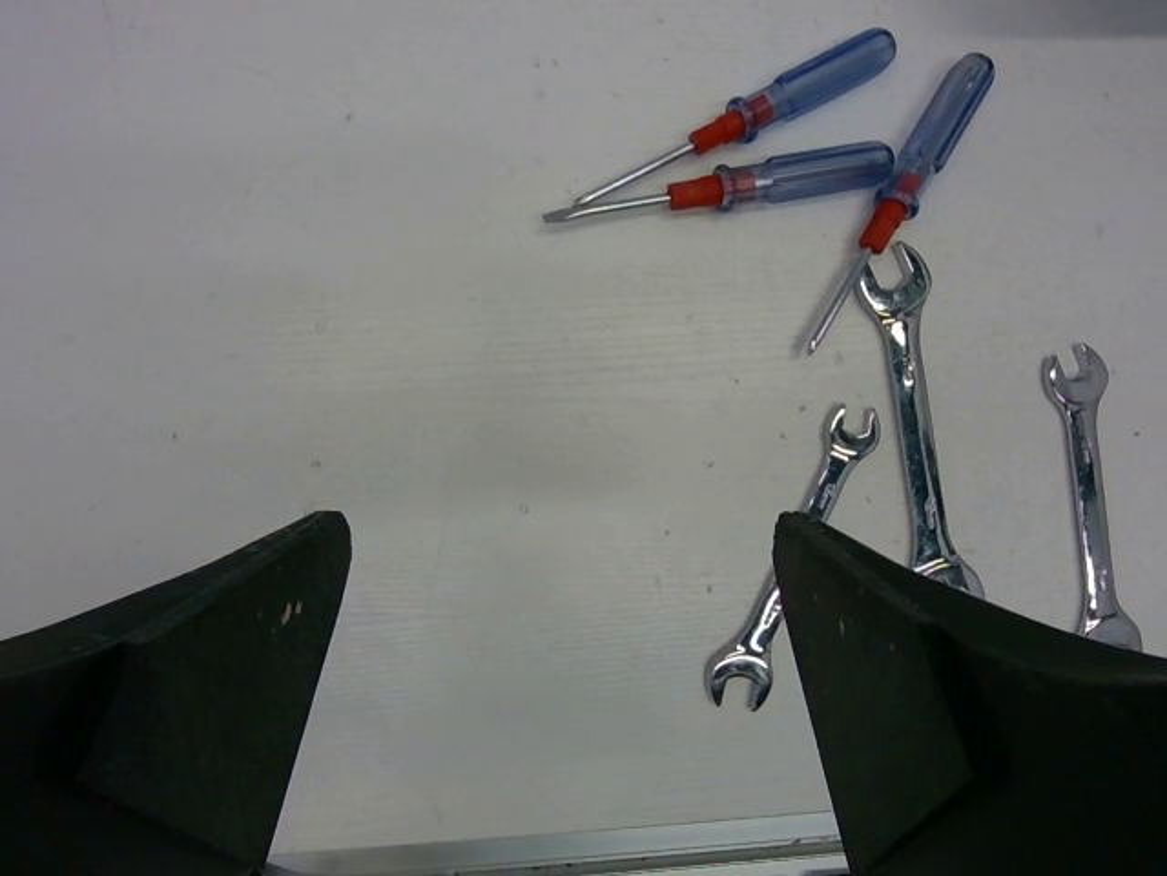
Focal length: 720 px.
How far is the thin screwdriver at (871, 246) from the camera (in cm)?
32.7
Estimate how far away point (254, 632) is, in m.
0.11
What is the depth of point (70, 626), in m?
0.09
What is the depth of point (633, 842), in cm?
31.8
